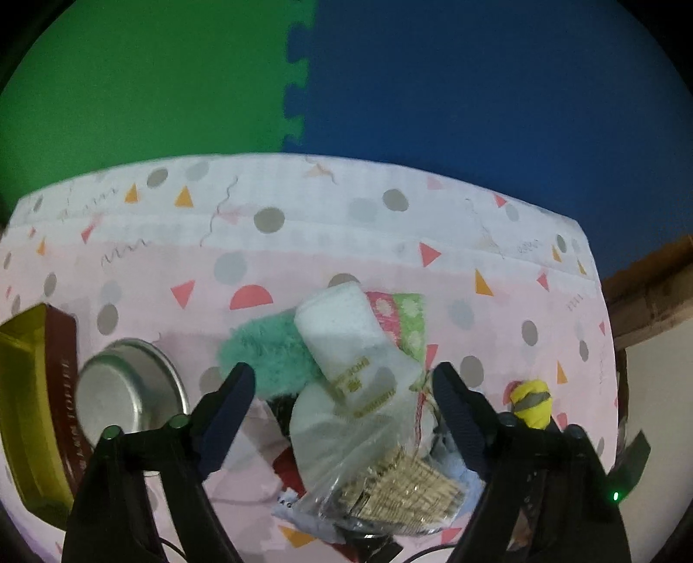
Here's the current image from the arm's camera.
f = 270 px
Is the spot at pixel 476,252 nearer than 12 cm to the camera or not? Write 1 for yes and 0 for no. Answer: 0
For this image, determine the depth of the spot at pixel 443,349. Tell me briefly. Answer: 23.6 cm, roughly.
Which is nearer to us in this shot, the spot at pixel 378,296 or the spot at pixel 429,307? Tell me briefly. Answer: the spot at pixel 378,296
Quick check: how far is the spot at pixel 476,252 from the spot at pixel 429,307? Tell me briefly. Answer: Around 10.0 cm.
